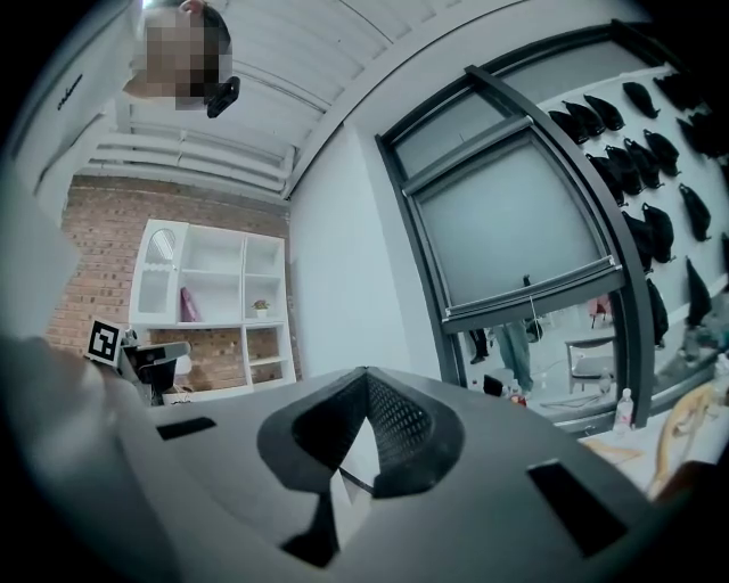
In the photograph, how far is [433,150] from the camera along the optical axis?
41.80 inches

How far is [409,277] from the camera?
0.821m

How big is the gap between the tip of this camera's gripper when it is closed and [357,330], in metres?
0.796

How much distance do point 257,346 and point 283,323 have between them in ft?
1.169

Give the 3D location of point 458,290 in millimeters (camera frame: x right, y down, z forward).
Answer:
(489, 37, 859)

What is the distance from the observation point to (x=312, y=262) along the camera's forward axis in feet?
4.240

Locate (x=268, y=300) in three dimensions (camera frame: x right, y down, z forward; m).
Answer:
(-0.797, 0.129, 1.280)

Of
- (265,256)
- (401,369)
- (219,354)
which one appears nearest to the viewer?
(401,369)

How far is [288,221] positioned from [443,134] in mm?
1730

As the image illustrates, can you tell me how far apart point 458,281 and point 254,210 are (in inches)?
77.17

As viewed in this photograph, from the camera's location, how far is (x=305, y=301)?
1.340 meters

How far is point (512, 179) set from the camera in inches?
25.51

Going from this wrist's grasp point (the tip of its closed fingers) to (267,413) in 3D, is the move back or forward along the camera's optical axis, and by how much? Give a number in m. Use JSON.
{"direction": "back", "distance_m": 0.055}

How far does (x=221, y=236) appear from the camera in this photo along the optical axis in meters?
1.036

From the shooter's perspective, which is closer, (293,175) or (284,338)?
(284,338)

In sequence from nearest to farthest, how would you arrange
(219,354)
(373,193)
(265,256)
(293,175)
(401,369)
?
(401,369)
(373,193)
(219,354)
(265,256)
(293,175)

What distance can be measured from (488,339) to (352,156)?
1.408 m

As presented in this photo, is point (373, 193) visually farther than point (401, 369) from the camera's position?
Yes

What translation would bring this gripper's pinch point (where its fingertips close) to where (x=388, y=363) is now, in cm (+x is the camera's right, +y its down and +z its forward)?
(10.3, 29.7, 60.7)

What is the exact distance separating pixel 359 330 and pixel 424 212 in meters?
0.821

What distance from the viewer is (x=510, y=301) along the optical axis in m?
0.623

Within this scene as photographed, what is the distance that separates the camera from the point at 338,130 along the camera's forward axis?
3.970ft

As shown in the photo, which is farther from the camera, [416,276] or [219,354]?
[219,354]

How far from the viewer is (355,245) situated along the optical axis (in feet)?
3.032

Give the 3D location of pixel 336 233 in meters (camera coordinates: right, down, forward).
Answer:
(-0.194, -0.321, 1.071)

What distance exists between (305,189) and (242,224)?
0.716 meters

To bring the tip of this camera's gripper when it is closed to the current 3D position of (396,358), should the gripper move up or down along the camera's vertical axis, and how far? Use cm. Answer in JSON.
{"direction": "down", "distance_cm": 25.6}
